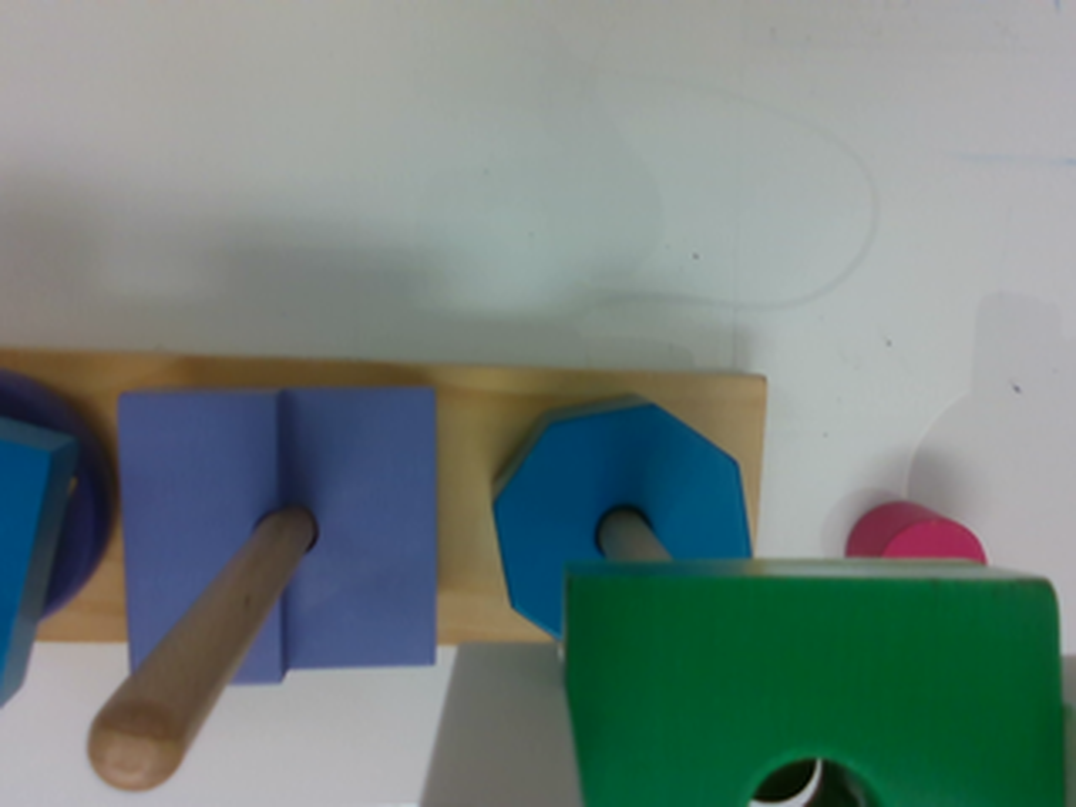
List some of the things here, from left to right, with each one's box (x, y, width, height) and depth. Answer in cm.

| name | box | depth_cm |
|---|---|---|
| wooden peg board | [0, 350, 767, 296] | 30.9 |
| blue block | [0, 417, 77, 289] | 24.2 |
| purple round block | [0, 370, 114, 245] | 28.7 |
| blue block | [118, 390, 168, 293] | 26.5 |
| purple square block | [121, 387, 316, 296] | 26.5 |
| blue block | [279, 390, 158, 279] | 27.6 |
| blue octagonal block | [494, 400, 256, 239] | 27.8 |
| pink cylinder | [844, 501, 145, 64] | 31.6 |

